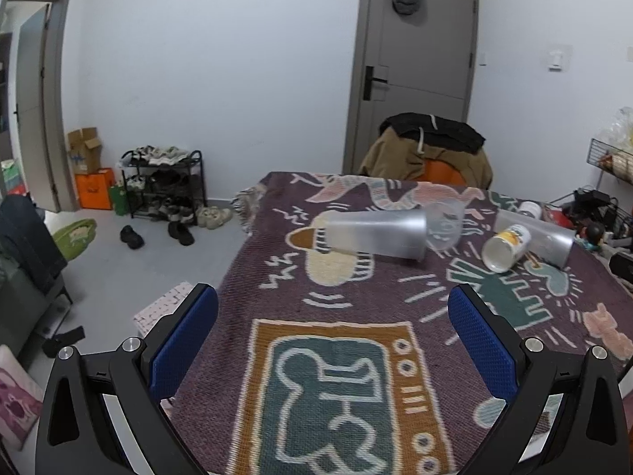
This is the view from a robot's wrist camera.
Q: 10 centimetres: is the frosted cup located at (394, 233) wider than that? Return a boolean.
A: False
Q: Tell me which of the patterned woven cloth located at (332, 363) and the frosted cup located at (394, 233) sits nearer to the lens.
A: patterned woven cloth
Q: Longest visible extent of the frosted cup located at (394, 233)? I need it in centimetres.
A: 15.6
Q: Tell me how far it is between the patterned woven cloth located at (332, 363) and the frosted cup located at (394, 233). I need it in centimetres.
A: 21.3
